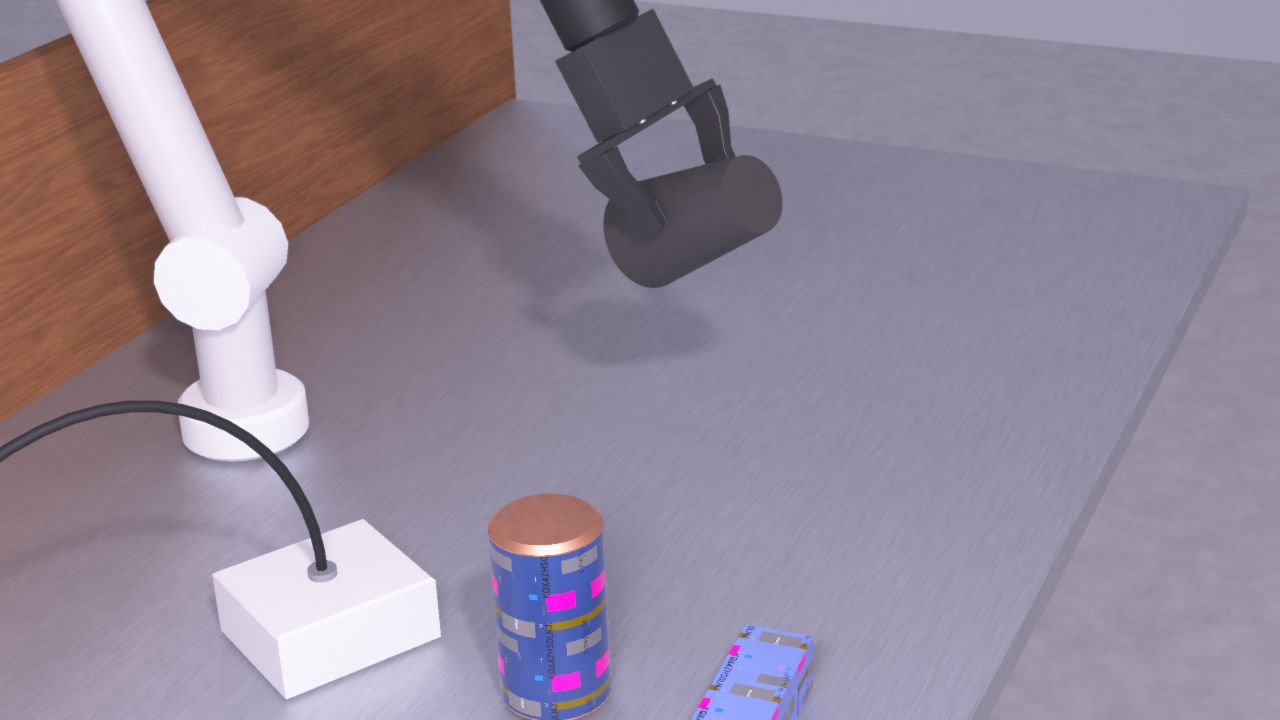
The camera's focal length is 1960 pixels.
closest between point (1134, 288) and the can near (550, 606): can near (550, 606)
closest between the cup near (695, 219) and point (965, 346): cup near (695, 219)
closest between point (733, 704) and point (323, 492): point (733, 704)
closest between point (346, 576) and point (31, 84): point (346, 576)
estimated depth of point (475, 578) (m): 1.30
